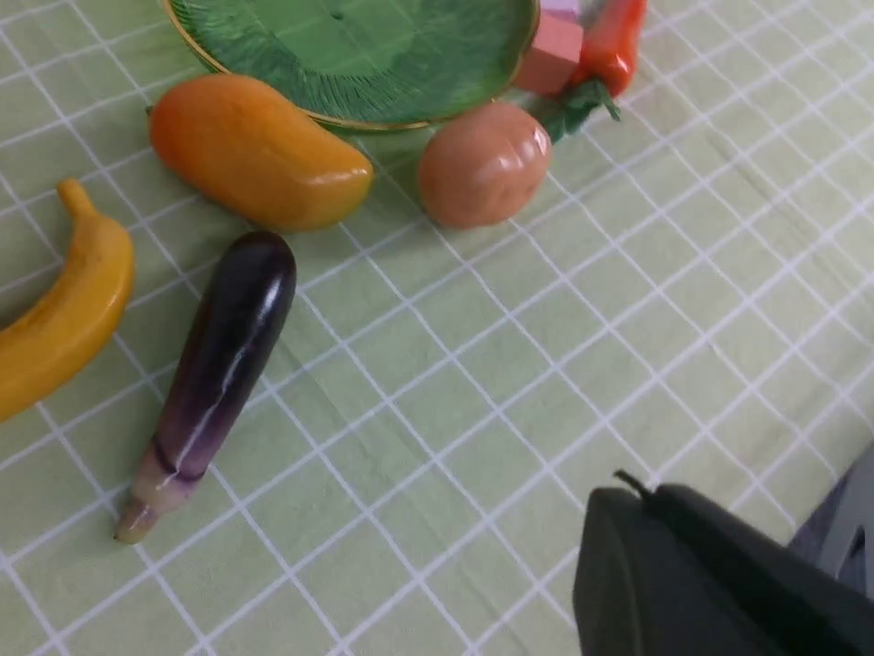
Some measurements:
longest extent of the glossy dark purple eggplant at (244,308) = 5.7 inches
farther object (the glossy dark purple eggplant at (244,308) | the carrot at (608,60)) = The carrot
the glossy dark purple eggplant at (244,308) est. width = 1.3 inches
